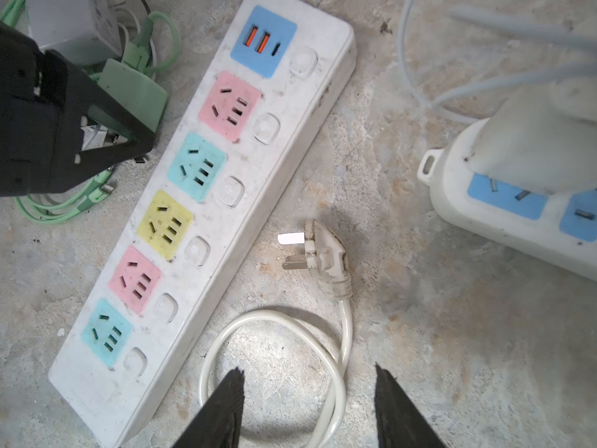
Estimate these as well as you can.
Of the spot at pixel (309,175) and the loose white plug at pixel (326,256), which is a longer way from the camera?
the spot at pixel (309,175)
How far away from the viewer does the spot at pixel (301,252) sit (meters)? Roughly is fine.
0.18 m
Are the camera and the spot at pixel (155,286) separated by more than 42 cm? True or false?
false
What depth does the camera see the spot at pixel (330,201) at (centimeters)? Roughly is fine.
17 cm
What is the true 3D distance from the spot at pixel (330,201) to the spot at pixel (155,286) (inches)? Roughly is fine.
5 in
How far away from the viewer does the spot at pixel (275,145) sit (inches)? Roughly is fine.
6 in
